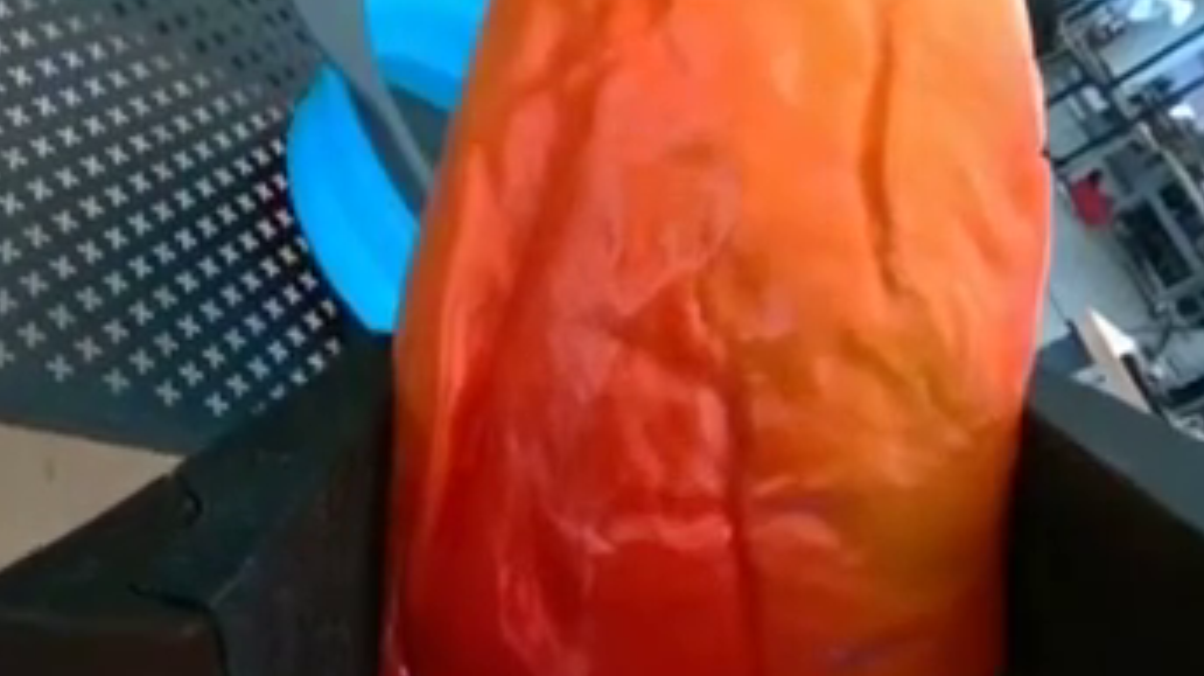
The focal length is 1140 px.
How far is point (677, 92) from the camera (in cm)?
8.4
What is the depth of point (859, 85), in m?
0.085
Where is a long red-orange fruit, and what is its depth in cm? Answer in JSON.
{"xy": [729, 281], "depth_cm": 8.2}
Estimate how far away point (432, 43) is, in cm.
45.6
